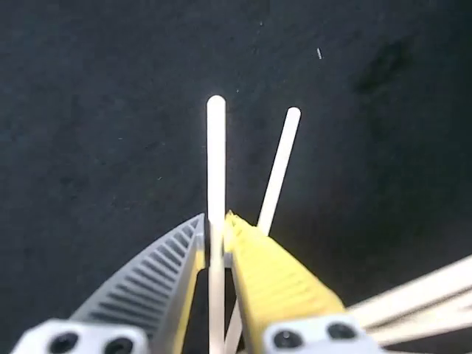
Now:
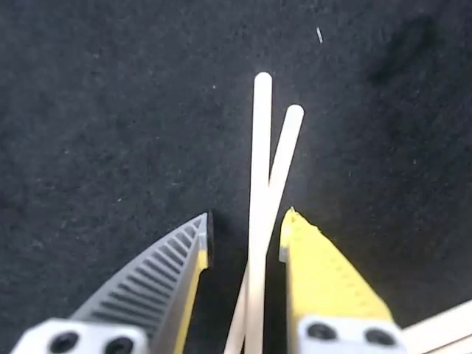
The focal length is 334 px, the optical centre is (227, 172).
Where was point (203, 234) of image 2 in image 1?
moved
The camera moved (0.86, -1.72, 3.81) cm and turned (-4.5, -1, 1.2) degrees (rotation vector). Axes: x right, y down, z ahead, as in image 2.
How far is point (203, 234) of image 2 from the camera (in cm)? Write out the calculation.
In image 1: it moved, so can't triangulate
Depth ≈ 11.1 cm
